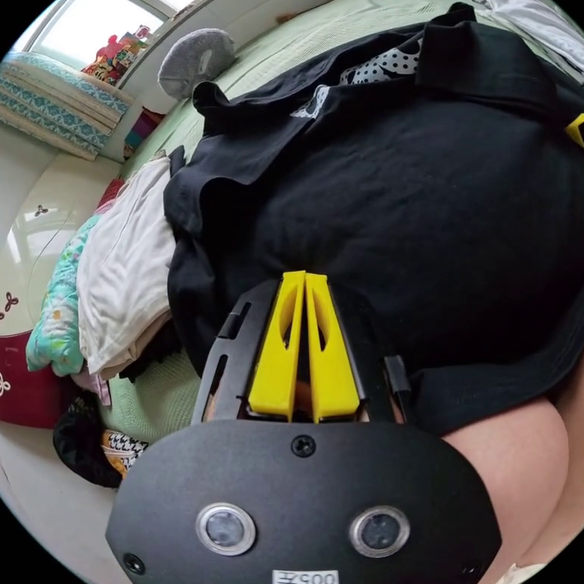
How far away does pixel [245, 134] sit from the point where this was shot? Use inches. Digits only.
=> 9.8
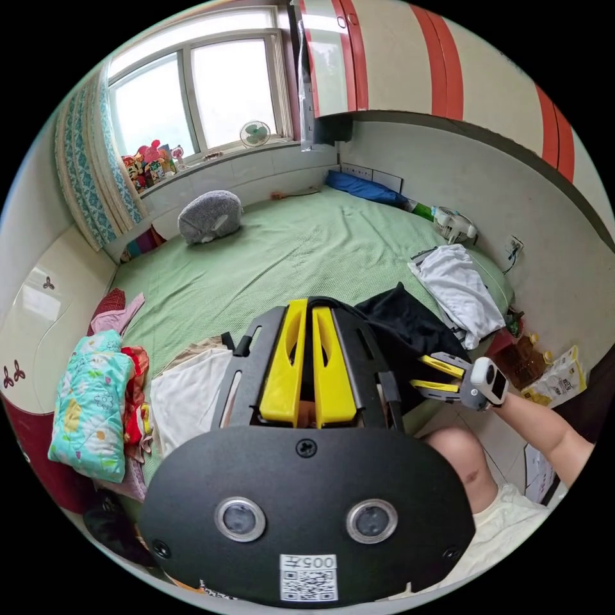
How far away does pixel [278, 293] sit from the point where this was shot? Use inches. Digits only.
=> 26.5
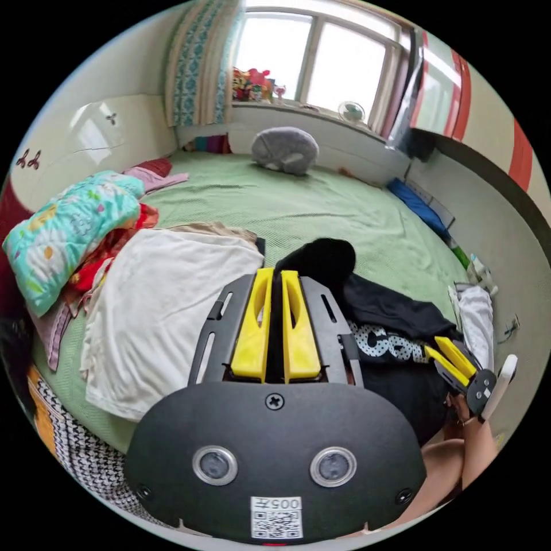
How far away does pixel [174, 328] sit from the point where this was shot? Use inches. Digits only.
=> 7.4
